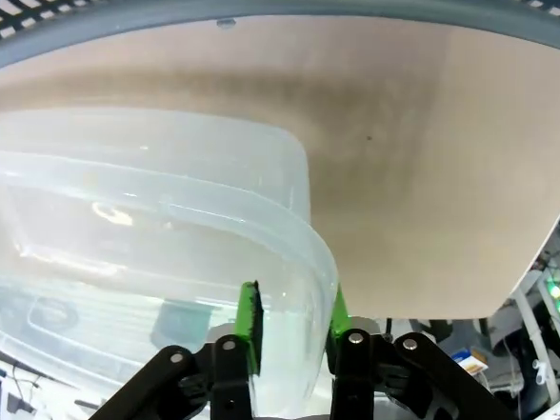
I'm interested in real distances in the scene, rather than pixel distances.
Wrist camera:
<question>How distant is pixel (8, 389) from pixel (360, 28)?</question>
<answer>about 48.0 in</answer>
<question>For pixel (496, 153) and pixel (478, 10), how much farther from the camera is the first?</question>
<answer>about 2.0 in</answer>
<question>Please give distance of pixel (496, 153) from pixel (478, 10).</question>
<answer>about 3.7 in</answer>
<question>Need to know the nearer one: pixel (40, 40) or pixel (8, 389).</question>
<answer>pixel (40, 40)</answer>
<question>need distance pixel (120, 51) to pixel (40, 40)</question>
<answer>about 2.5 in</answer>
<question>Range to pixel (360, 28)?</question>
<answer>about 6.3 in</answer>
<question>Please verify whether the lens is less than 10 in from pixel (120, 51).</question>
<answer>yep</answer>
